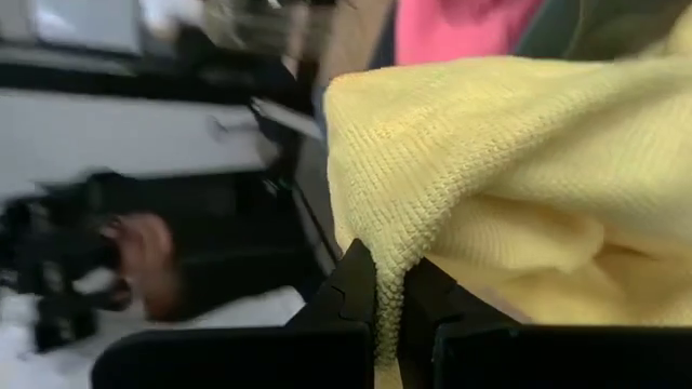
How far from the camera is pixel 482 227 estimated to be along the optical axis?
11.7 centimetres

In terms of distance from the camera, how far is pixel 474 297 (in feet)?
0.224

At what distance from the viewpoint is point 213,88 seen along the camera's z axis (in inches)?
22.52

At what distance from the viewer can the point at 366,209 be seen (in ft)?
0.310

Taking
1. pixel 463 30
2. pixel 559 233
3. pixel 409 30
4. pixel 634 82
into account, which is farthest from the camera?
pixel 409 30

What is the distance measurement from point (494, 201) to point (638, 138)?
5.3cm

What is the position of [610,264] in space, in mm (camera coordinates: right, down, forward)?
(120, 32, 159)

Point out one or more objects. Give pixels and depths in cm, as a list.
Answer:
- yellow towel (391, 265): 8.5 cm

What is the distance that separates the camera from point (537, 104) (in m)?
0.103

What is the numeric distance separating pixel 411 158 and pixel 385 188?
0.011 metres

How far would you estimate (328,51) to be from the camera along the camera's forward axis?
505 mm

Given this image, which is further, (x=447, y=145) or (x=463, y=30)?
(x=463, y=30)

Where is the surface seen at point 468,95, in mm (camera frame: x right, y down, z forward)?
(39, -33, 115)

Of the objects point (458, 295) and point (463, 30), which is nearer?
point (458, 295)

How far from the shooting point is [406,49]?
32.6 cm

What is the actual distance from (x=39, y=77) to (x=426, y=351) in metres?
0.616

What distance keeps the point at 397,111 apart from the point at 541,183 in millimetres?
51

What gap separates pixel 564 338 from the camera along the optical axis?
0.034 m
